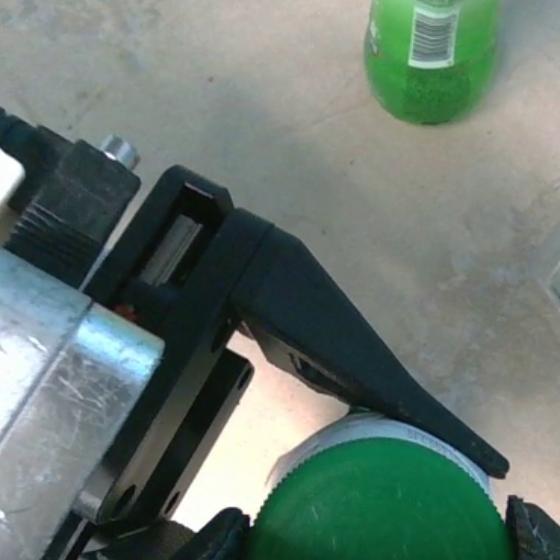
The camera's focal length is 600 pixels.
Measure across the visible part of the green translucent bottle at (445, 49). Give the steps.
Real span: about 6.3 cm
Endpoints: (365, 49), (495, 49)
Apparent span = 495 - 365 = 130 px
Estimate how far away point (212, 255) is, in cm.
12.6
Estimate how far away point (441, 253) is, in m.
0.308
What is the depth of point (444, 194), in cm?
31.4
